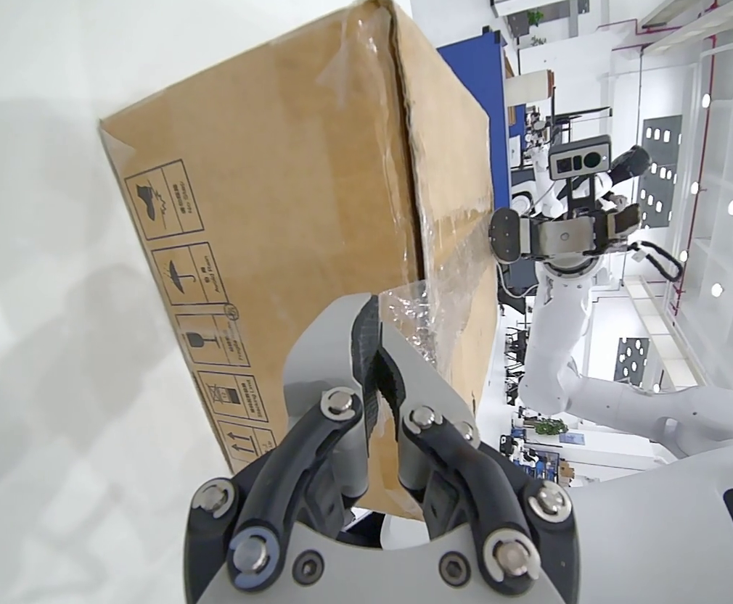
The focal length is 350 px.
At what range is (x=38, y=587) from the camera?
138 millimetres

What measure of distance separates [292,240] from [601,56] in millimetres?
8270

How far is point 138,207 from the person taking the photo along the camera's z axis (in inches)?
7.43

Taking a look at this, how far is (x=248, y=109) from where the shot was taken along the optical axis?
5.64 inches

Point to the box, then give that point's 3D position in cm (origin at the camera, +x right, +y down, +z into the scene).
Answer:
(291, 175), at (-3.1, -5.2, 14.6)

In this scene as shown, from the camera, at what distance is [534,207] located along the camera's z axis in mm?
2357

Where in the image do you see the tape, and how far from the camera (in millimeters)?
(408, 299), 141 millimeters

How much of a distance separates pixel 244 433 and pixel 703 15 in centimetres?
842.8

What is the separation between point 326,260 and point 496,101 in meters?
1.099

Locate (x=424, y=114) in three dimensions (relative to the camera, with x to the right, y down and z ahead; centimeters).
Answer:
(2.3, -7.5, 14.2)

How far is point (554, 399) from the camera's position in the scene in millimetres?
640

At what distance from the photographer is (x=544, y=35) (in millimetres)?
5987

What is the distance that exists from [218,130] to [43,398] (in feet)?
0.473

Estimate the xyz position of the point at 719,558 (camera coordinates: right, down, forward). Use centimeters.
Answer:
(38.3, 27.6, 30.7)

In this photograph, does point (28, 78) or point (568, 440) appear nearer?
point (28, 78)

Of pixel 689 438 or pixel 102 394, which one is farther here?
pixel 689 438

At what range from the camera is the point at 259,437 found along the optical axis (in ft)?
0.713

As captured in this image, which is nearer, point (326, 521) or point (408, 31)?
point (326, 521)

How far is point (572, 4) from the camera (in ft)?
18.495
